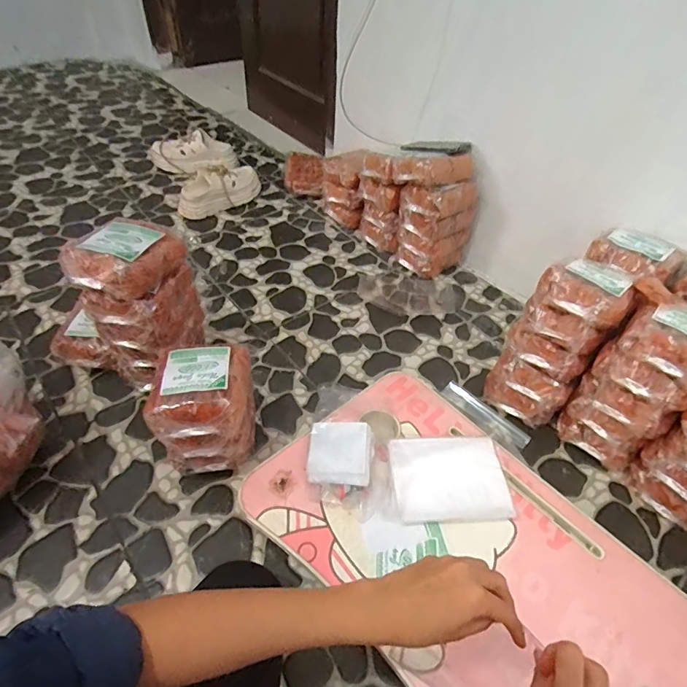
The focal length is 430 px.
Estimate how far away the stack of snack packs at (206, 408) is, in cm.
69.2
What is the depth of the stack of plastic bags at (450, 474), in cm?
68.5
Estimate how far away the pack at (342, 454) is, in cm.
69.4
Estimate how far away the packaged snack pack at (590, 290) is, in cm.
70.4
